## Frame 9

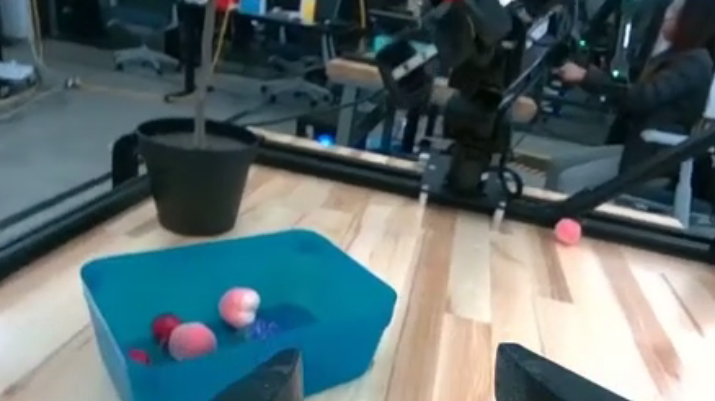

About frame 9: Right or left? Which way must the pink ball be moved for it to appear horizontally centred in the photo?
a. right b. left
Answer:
a
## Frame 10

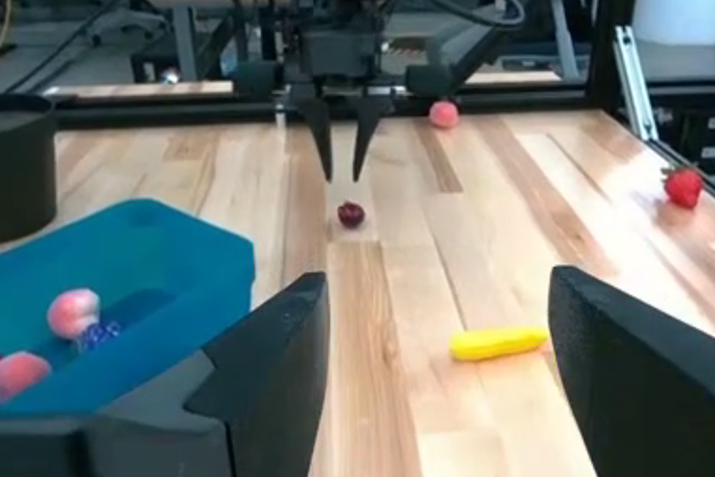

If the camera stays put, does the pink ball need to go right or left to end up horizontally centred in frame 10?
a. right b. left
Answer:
a
